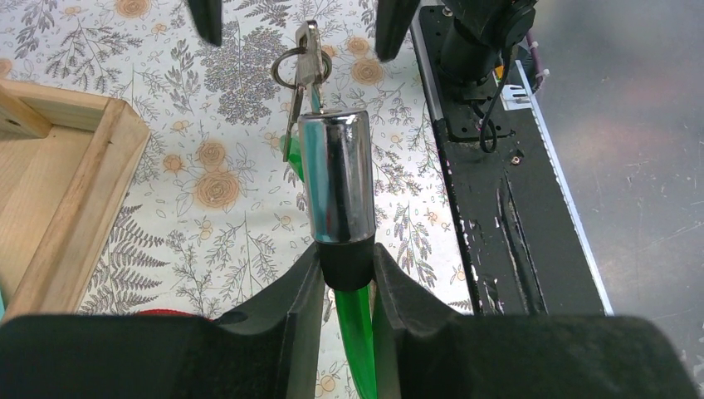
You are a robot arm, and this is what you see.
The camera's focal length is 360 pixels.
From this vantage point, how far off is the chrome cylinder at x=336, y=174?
10.4 centimetres
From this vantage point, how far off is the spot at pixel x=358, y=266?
11.6 centimetres
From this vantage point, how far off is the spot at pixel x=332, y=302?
32.5 centimetres
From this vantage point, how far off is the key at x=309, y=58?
10.4 centimetres
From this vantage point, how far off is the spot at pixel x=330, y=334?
31.5 centimetres
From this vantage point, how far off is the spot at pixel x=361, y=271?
11.7 centimetres
